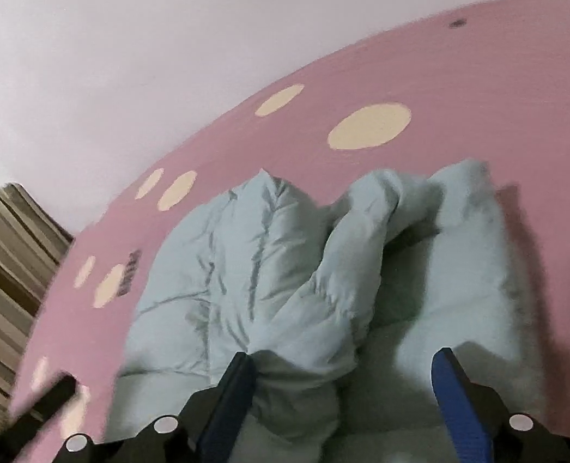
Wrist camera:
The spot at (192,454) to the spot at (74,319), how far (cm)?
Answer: 72.6 centimeters
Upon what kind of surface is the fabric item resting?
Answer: It is resting on a pink surface with cream-coloured spots.
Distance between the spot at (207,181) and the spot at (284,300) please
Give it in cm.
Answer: 47.7 centimeters
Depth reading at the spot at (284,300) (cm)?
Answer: 12.8 centimeters
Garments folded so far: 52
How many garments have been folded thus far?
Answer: 52 garments
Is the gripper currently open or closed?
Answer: Open
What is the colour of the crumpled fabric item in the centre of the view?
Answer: Pale grey-blue
